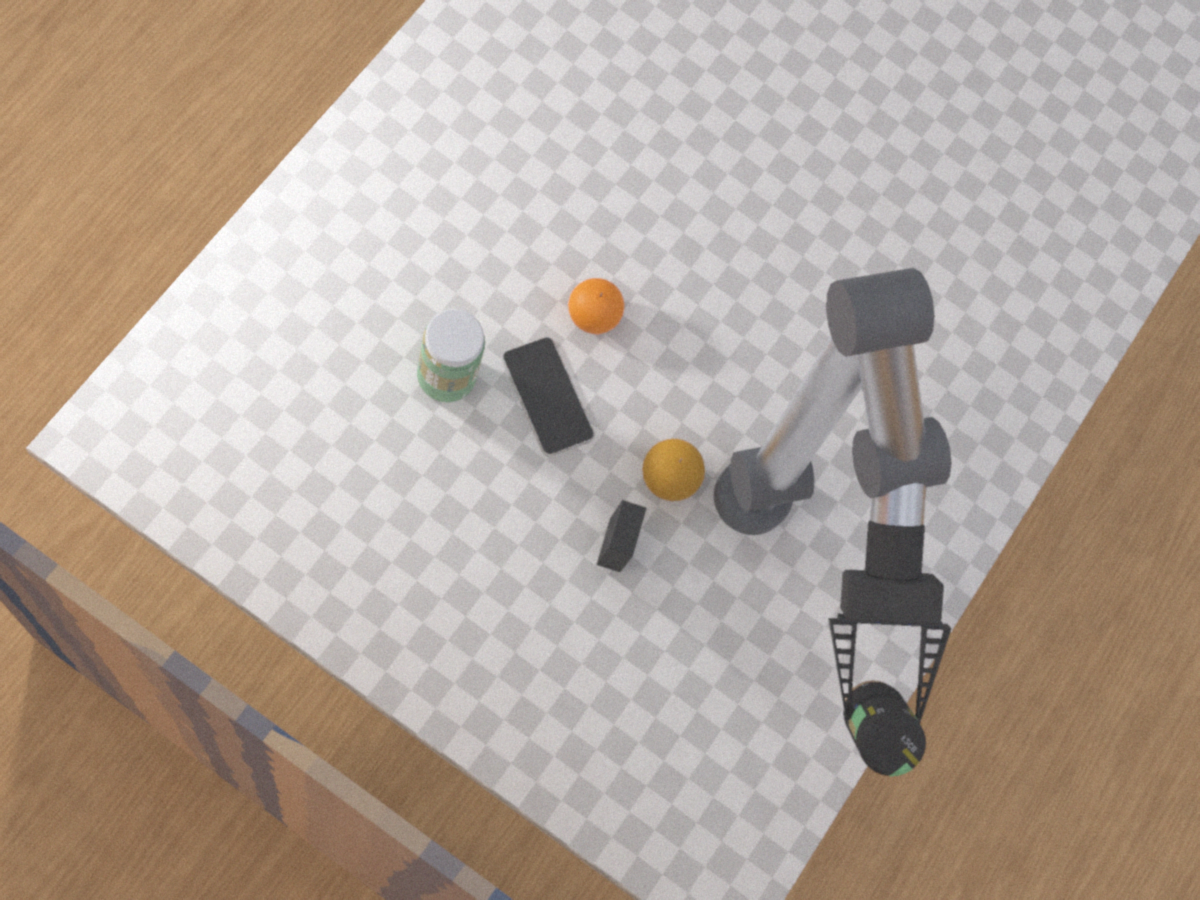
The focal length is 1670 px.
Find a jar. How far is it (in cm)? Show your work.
Pixel: (885, 729)
Edge pixels: (854, 742), (912, 713)
Size in the image = sqrt((912 - 854)^2 + (742 - 713)^2) = 65 px
Actual size ≈ 6.9 cm
Distance from the camera = focal length * actual size / size in the image = 1670 * 6.9 / 65 = 177.3 cm
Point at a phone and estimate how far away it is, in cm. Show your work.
Pixel: (547, 396)
Edge pixels: (524, 344), (571, 448)
Size in the image = sqrt((571 - 524)^2 + (448 - 344)^2) = 114 px
Actual size ≈ 15.0 cm
Distance from the camera = focal length * actual size / size in the image = 1670 * 15.0 / 114 = 219.7 cm
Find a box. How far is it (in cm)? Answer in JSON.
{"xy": [621, 536], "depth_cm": 202.3}
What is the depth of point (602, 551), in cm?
207.6
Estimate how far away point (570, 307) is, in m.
2.156
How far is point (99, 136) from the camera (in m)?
2.911
